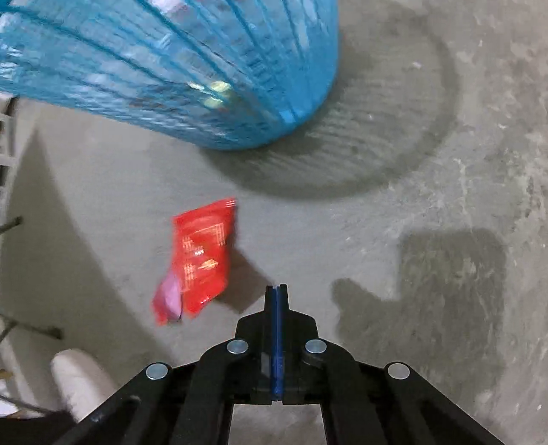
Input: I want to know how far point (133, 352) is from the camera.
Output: Around 23.9 cm
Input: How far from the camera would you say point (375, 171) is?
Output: Around 17.8 cm
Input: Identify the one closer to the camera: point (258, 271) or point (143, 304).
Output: Point (258, 271)
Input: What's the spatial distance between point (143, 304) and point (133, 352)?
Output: Around 6.7 cm
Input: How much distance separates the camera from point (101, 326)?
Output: Around 26.0 cm
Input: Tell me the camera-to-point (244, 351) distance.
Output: Around 7.4 cm
